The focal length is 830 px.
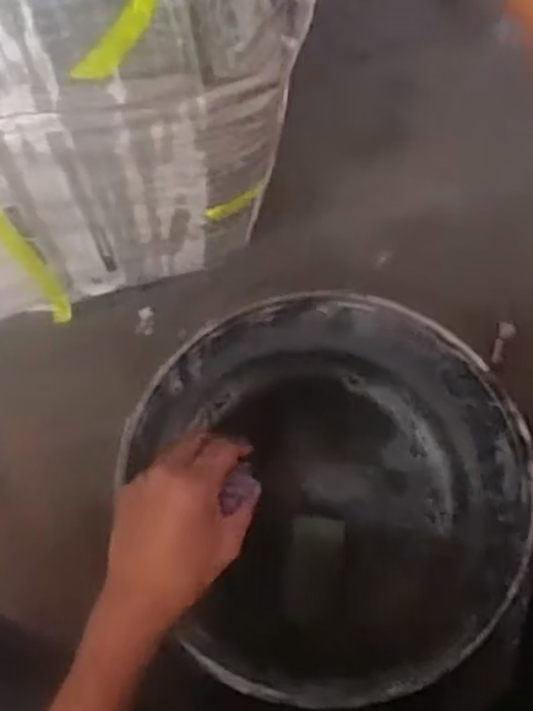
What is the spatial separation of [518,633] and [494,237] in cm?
42.1

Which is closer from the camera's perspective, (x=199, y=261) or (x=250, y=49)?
(x=250, y=49)

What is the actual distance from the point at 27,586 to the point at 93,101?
0.616 meters

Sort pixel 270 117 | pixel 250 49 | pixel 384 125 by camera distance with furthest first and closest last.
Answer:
pixel 384 125 → pixel 270 117 → pixel 250 49

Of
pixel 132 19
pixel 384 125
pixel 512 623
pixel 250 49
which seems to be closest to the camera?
pixel 132 19

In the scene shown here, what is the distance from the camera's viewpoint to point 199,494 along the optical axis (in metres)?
0.559

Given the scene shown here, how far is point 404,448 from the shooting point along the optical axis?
2.665 feet

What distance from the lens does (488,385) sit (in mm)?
637

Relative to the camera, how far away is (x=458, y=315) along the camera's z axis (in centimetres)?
94.5

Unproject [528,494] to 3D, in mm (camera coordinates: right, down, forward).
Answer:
(189, 100, 623)

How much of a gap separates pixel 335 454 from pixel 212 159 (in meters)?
0.436

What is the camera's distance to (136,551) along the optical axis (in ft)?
1.803

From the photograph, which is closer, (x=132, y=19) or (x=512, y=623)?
(x=132, y=19)

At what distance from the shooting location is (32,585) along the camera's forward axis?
0.923 meters

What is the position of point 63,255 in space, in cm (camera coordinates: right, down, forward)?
(-17.6, -8.7, 70.2)

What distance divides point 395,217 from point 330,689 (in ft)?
1.745

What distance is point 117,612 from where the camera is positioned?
53.5 centimetres

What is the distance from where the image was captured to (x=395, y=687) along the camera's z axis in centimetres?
58.5

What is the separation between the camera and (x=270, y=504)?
757mm

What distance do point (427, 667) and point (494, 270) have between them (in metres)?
0.462

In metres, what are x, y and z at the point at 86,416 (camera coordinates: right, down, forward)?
(-0.208, 0.070, 0.948)

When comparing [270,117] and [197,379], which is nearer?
[270,117]

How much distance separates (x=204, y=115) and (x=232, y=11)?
0.077 meters
